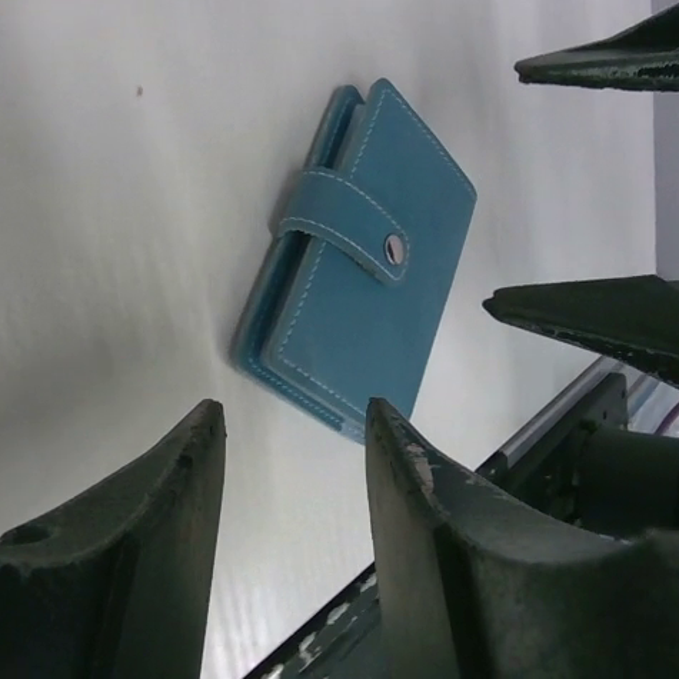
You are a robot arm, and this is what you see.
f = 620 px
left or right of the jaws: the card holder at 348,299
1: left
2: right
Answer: 2
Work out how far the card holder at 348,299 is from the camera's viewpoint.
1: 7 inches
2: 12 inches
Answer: 1
